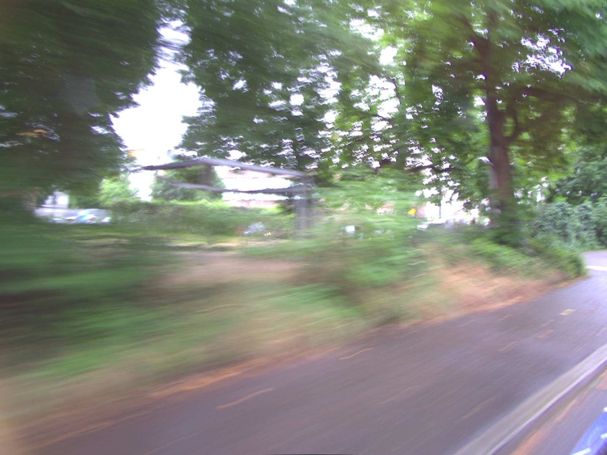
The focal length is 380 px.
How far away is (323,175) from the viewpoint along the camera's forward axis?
23.0m

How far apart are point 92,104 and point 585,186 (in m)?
28.6

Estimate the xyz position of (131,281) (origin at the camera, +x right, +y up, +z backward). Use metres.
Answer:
(-1.97, -0.60, -4.37)

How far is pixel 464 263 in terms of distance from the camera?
313 inches

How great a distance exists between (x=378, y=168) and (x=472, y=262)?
709 inches

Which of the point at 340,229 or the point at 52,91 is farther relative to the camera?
the point at 340,229

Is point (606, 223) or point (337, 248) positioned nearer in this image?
point (337, 248)

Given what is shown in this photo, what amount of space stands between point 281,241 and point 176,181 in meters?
10.2

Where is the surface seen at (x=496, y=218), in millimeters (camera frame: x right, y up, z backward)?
(5424, 227, -10432)

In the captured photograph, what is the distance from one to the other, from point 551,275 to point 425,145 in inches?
301

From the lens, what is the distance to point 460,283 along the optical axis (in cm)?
672

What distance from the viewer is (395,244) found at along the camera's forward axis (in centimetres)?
568

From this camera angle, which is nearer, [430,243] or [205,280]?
[205,280]

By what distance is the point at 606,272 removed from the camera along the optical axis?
11.6 meters

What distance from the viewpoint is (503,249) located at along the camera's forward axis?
9.52 metres

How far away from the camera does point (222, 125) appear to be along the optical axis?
4.61 meters

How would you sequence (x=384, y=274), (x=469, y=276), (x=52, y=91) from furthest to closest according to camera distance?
1. (x=469, y=276)
2. (x=384, y=274)
3. (x=52, y=91)

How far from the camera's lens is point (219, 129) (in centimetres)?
467

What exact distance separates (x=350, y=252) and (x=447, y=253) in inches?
116

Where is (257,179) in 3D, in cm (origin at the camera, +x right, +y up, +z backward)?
(-643, 641, -5263)

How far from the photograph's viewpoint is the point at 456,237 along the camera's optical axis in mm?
9438

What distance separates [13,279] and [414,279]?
5.37 meters

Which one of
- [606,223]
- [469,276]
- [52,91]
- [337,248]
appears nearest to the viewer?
[52,91]
